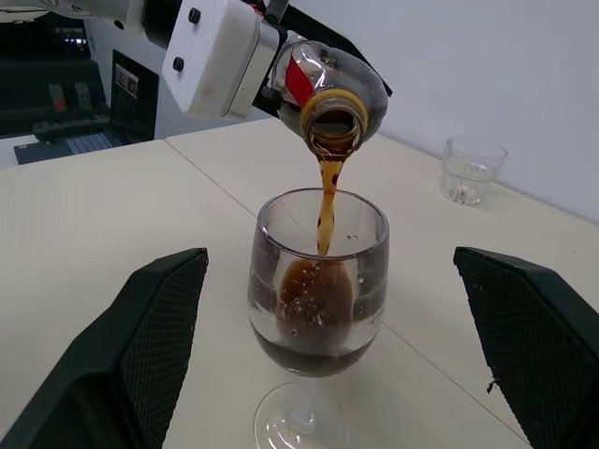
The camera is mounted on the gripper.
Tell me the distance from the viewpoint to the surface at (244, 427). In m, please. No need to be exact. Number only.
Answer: 0.25
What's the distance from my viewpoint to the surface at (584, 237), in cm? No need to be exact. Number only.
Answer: 49
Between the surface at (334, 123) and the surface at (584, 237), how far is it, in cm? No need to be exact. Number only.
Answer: 50
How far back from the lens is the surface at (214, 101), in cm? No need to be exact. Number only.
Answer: 14
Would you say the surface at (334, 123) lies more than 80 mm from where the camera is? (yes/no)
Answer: Yes
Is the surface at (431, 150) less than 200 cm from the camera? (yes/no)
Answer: Yes
